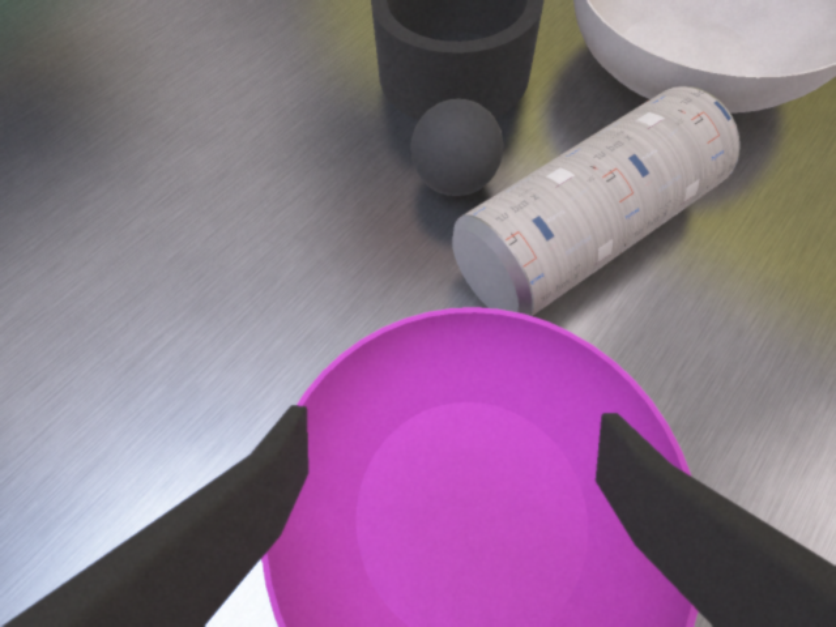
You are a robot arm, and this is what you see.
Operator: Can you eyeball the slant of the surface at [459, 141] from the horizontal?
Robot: 37 degrees
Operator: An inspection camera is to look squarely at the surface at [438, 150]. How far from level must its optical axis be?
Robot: 38 degrees
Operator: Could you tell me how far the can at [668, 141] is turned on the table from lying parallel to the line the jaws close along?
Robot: 37 degrees
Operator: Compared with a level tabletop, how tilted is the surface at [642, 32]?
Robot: 0 degrees
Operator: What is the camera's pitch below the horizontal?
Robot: 63 degrees
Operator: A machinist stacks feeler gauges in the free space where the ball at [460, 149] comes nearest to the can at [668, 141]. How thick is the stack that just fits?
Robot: 1.7 cm
